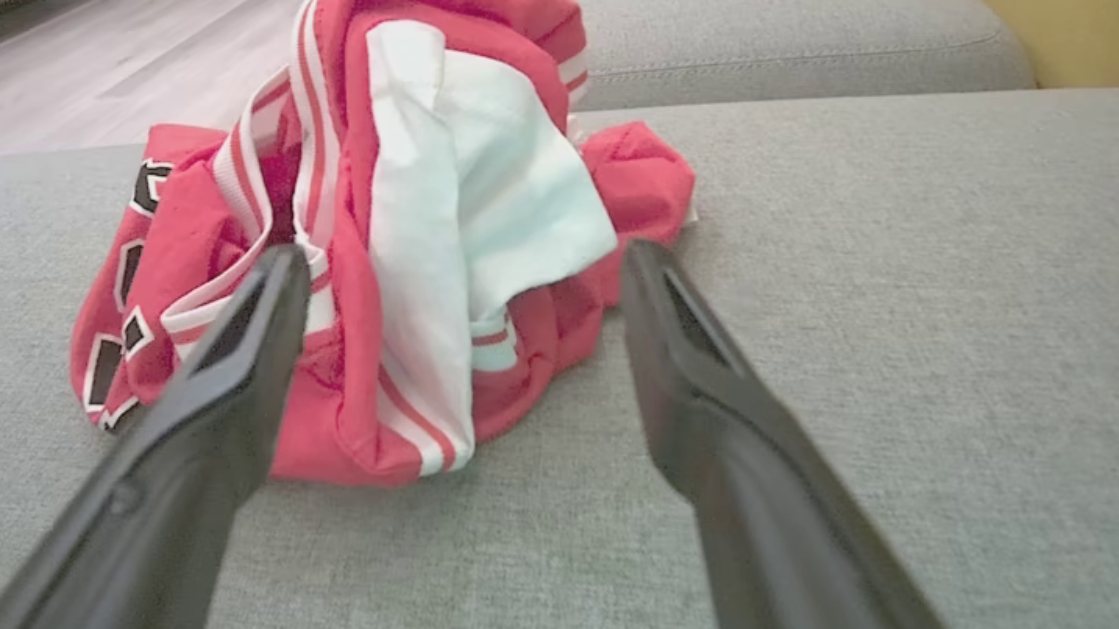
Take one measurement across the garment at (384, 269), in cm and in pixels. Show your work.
Actual span ≈ 12.7 cm
Endpoints: (246, 112), (515, 419)
Apparent span = √((515 - 246)² + (419 - 112)²) = 408 px
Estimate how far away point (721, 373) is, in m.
0.082
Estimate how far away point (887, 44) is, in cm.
58.2
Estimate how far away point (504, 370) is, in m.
0.218
